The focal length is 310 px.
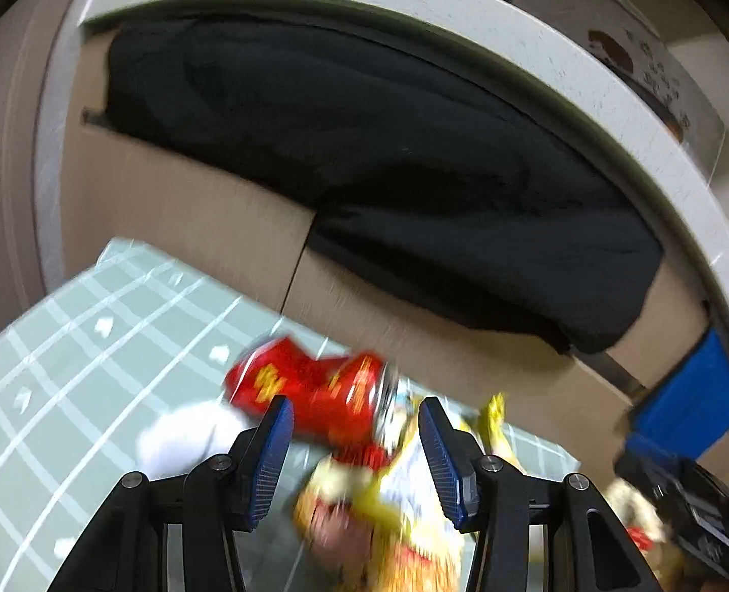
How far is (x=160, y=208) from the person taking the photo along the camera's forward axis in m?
0.292

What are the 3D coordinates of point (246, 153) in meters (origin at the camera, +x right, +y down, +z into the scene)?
(-0.100, -0.125, 0.235)

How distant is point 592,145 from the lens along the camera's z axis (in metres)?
0.176

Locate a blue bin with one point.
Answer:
(692, 399)

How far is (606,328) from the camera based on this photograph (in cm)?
20.5

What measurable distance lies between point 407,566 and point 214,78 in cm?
38.0

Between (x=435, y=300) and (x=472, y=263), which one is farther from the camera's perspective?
(x=435, y=300)

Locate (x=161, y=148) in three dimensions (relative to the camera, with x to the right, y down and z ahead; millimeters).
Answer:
(-218, -167, 259)

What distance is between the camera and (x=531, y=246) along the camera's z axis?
8.34 inches

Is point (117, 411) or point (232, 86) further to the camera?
point (232, 86)

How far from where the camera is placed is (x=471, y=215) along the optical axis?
22.1 centimetres

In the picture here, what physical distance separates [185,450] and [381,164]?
0.231 meters

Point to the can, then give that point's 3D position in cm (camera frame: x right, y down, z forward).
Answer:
(303,389), at (-3.3, 5.1, 16.1)

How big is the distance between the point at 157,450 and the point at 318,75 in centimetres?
27.8

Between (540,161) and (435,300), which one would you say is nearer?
(540,161)

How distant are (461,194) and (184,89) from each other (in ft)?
0.885

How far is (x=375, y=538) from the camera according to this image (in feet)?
0.414

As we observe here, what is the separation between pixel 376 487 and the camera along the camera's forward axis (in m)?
0.146

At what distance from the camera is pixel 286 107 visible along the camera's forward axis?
203 millimetres
